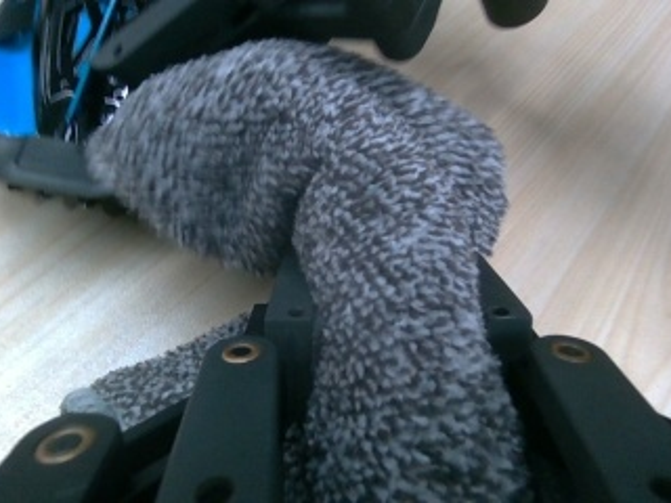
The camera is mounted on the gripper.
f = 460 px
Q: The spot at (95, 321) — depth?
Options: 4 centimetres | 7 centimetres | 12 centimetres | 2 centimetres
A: 12 centimetres
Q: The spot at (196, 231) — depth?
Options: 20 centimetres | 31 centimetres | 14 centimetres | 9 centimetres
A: 9 centimetres
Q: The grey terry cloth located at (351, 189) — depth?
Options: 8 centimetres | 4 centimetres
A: 8 centimetres
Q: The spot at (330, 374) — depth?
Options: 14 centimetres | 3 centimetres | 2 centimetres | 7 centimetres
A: 7 centimetres
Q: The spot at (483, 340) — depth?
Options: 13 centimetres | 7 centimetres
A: 7 centimetres
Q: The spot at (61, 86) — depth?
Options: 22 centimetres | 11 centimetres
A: 11 centimetres
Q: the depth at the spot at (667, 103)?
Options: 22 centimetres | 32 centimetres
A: 22 centimetres
